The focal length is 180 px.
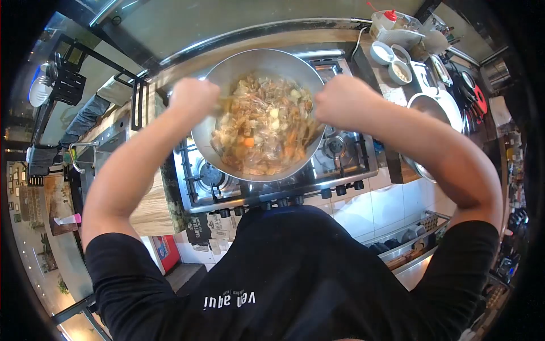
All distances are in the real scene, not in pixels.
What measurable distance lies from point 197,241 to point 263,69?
157.6 cm

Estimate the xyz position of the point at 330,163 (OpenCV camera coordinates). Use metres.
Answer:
(0.217, -0.034, 0.618)

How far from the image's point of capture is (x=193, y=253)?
1502mm

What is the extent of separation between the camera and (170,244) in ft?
4.599

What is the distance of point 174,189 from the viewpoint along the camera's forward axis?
2.148 ft

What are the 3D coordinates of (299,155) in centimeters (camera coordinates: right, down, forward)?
(8.3, -4.9, 49.9)

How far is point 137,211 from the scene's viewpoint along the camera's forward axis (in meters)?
0.585

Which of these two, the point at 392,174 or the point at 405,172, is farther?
the point at 392,174

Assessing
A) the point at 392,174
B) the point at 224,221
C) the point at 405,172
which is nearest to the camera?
the point at 405,172

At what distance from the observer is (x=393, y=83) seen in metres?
0.519

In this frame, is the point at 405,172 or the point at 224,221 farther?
the point at 224,221

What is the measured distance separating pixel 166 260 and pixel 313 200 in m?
1.454

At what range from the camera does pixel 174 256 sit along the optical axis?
54.78 inches

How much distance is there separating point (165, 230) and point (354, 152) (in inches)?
31.55

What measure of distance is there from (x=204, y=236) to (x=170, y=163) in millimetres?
1075

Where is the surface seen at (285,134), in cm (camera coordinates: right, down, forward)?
(4.2, -10.9, 48.4)

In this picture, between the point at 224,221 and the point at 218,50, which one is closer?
the point at 218,50

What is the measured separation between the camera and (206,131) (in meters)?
0.509

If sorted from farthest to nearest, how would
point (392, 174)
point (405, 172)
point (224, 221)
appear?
point (224, 221) > point (392, 174) > point (405, 172)

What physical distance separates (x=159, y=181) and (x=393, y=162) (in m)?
0.914

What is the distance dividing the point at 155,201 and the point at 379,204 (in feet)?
5.454

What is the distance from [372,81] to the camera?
553mm

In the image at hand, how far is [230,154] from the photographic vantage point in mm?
512
